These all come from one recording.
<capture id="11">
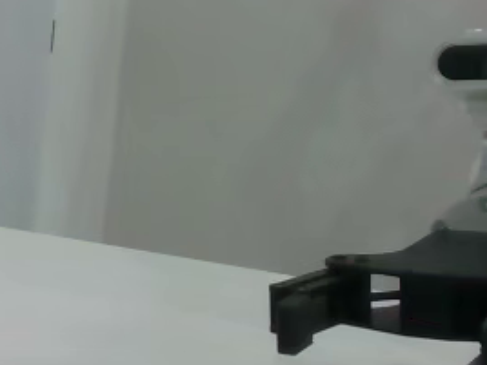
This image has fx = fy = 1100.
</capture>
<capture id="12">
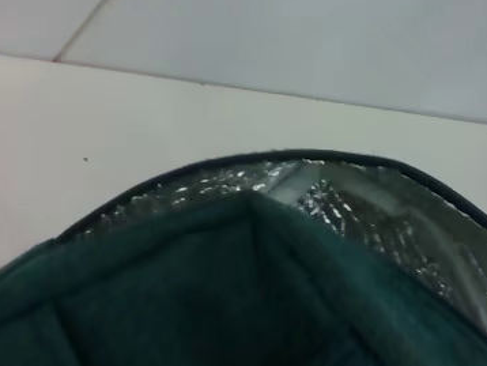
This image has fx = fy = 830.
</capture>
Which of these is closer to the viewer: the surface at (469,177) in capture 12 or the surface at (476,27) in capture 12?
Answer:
The surface at (476,27) in capture 12
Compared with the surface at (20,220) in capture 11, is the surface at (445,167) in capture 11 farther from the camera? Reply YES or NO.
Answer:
YES
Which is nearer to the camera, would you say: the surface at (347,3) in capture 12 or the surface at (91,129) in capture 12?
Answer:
The surface at (91,129) in capture 12
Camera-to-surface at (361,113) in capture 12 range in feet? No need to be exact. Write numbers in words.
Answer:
Two feet
